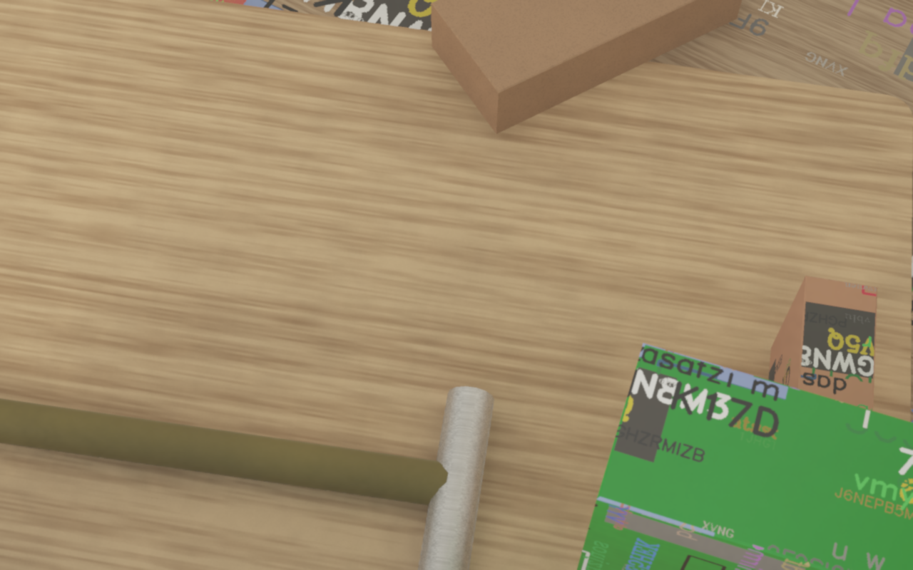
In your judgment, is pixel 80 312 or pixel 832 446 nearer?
pixel 832 446

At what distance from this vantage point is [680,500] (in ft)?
1.344

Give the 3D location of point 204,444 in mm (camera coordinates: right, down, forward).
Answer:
(-139, 88, 724)

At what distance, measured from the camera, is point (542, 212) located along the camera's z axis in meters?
0.829

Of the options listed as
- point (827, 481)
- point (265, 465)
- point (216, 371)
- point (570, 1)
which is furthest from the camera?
point (570, 1)

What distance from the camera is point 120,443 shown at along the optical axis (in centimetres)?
72.6

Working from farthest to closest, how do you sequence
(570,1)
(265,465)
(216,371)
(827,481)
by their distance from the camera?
(570,1), (216,371), (265,465), (827,481)

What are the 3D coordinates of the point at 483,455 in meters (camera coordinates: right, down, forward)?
(0.015, 0.095, 0.730)

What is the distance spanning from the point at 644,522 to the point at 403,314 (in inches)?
15.50

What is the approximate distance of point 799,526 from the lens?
1.331 feet

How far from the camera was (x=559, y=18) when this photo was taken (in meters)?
0.848

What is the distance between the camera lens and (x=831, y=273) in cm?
80.8

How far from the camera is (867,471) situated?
415 millimetres

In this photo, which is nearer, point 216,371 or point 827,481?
point 827,481

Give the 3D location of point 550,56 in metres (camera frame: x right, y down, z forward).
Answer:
(0.059, -0.145, 0.833)

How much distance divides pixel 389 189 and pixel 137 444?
0.751ft

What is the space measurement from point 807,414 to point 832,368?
0.876ft

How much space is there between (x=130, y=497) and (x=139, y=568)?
0.042m

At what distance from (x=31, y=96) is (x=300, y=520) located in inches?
13.87

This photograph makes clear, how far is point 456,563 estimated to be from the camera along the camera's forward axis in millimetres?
693

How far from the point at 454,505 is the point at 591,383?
12.0cm

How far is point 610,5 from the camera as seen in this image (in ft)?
2.801

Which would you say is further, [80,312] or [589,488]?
[80,312]
